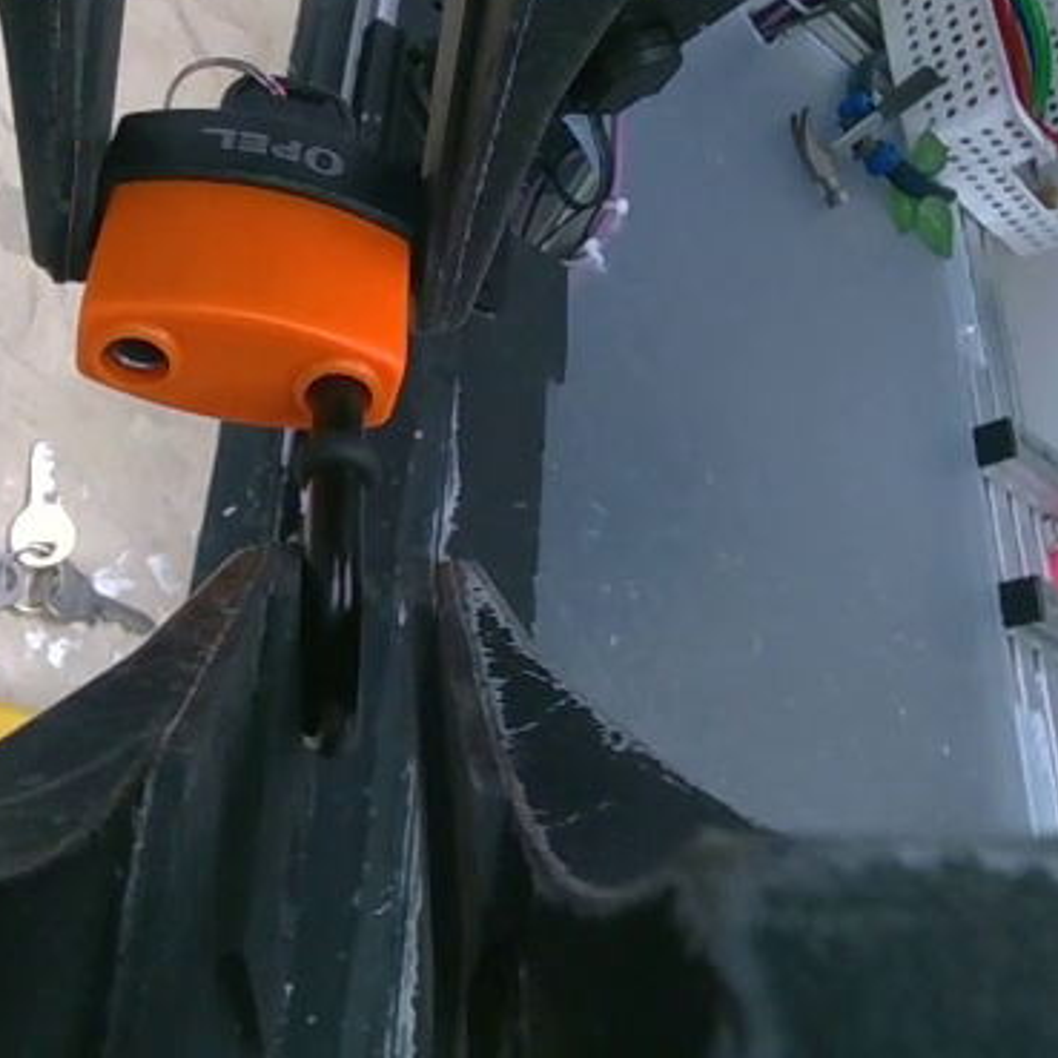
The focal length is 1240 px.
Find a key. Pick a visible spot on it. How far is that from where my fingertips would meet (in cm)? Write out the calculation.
Where the fingertips would meet: at (359, 580), depth ≈ 14.8 cm
Key: at (35, 529), depth ≈ 37.2 cm
Forward = object depth - fingertip depth = 37.2 - 14.8 = 22.4 cm
Right of the fingertips ≈ -10.9 cm
Down from the fingertips ≈ 2.2 cm
Total distance = √(forward² + right² + down²) = √(22.4² + (-10.9)² + 2.2²) = 25.0 cm
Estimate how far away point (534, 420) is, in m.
0.53
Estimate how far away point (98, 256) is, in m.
0.16
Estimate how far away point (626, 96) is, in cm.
51.3
